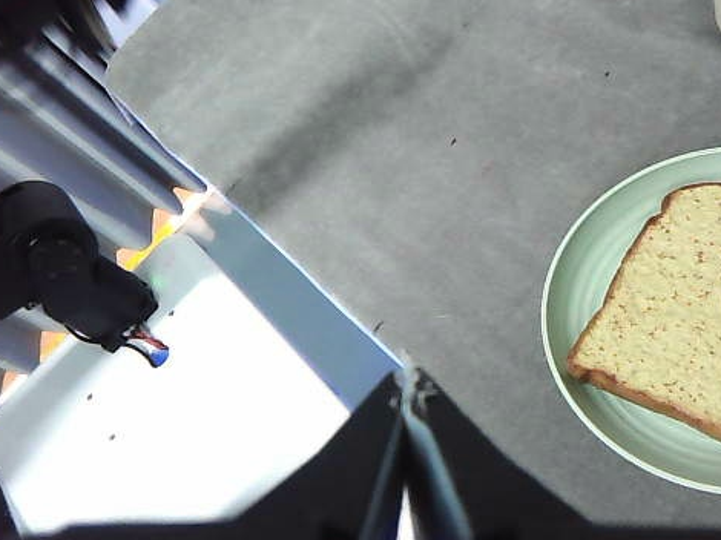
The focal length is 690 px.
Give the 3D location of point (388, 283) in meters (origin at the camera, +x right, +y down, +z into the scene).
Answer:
(0.020, 0.009, 0.490)

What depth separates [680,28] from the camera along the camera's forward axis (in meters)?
0.47

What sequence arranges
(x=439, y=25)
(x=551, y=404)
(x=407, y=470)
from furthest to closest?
(x=439, y=25)
(x=551, y=404)
(x=407, y=470)

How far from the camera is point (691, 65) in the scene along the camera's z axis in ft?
1.48

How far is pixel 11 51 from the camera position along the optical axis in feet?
1.20

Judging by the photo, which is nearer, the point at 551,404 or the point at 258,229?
the point at 551,404

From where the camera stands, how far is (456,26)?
0.57m

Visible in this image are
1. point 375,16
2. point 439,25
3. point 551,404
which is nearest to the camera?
point 551,404

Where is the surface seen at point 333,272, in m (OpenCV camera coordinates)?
(-0.020, 0.002, 0.518)

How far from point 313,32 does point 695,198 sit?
1.334ft

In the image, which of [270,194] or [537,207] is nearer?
[537,207]

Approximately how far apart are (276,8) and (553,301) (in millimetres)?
460

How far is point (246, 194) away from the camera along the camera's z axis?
0.60 metres

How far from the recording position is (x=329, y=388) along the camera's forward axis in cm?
52.2

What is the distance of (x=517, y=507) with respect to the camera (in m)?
0.08

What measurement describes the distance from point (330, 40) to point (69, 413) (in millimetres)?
396

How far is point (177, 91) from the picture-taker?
71.9cm

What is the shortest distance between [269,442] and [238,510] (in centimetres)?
5.0

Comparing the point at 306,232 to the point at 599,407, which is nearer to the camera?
the point at 599,407

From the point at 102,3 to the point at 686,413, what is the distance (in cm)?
37.0

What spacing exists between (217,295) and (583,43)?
36.7cm

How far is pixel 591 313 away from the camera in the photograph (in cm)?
40.4

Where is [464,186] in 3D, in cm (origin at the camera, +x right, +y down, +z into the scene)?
(7.5, -6.1, 49.7)
